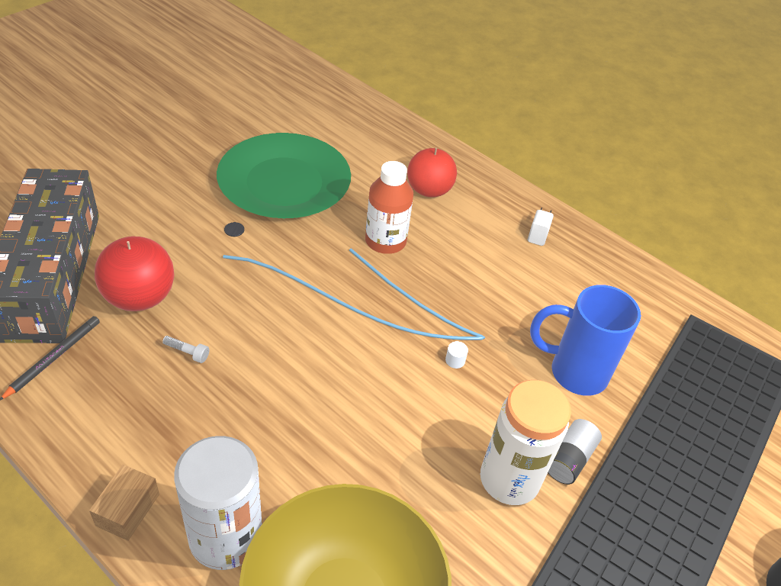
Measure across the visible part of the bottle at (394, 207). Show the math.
True size ≈ 5.1 cm
Edges: (368, 205), (411, 209)
Apparent size = √((411 − 368)² + (209 − 205)²) = 43 px
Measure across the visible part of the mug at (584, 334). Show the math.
True size ≈ 9.5 cm
Edges: (539, 312), (623, 354)
Apparent size = √((623 − 539)² + (354 − 312)²) = 94 px
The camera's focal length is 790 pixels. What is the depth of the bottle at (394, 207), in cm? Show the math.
Depth = focal length × true size / apparent size = 790 × 5.1 / 43 = 93.7 cm
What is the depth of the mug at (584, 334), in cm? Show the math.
Depth = focal length × true size / apparent size = 790 × 9.5 / 94 = 79.8 cm
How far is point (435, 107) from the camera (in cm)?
226.9
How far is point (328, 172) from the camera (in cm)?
106.6
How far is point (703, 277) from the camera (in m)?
1.895
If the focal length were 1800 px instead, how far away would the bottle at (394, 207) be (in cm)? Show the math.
Depth = focal length × true size / apparent size = 1800 × 5.1 / 43 = 213.5 cm
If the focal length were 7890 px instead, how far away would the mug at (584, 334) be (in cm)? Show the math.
Depth = focal length × true size / apparent size = 7890 × 9.5 / 94 = 797.4 cm
